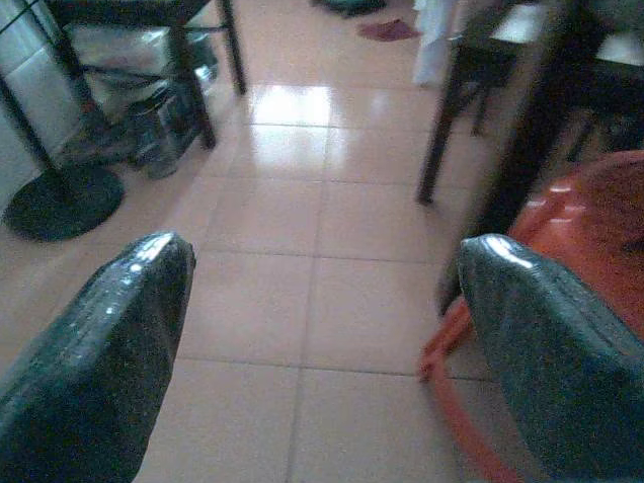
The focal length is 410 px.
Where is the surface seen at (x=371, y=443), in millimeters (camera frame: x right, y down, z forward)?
(89, 367, 752)

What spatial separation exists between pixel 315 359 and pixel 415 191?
57.0 centimetres

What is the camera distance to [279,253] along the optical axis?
3.326ft

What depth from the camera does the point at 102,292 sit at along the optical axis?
0.069 m

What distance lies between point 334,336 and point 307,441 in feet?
0.691

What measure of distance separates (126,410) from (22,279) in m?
1.110

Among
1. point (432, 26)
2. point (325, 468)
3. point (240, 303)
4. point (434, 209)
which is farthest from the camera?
point (432, 26)

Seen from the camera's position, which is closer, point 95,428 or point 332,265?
point 95,428

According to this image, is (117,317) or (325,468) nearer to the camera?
(117,317)

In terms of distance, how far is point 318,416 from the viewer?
78.1 centimetres

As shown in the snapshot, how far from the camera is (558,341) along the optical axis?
0.065 metres

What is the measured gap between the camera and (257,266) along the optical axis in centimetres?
98.6

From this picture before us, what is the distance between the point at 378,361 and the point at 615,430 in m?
0.820

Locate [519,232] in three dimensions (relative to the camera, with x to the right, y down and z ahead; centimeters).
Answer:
(22.7, -1.1, 47.2)

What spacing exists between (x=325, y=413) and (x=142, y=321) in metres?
0.781

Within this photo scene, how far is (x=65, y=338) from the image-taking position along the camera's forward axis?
6.1 centimetres

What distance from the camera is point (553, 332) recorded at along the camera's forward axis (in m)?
0.066

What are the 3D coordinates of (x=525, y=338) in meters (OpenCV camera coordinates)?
(0.036, 0.017, 0.074)

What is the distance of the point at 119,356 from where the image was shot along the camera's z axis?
65 mm

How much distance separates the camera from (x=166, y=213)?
1114mm

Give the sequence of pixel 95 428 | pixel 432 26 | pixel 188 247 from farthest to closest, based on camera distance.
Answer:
pixel 432 26 → pixel 188 247 → pixel 95 428
